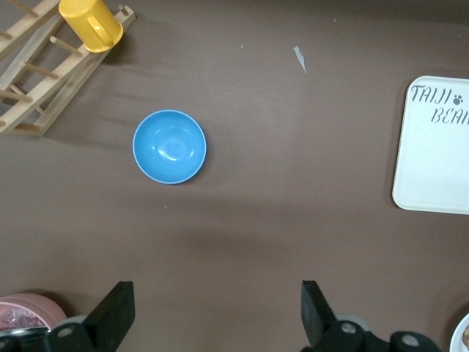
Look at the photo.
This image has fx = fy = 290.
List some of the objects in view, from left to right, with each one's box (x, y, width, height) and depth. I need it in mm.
pink bowl: [0, 293, 66, 36]; 538 mm
wooden mug rack: [0, 0, 136, 136]; 481 mm
yellow mug: [59, 0, 64, 53]; 440 mm
blue bowl: [133, 110, 74, 74]; 556 mm
white rectangular tray: [393, 76, 76, 138]; 573 mm

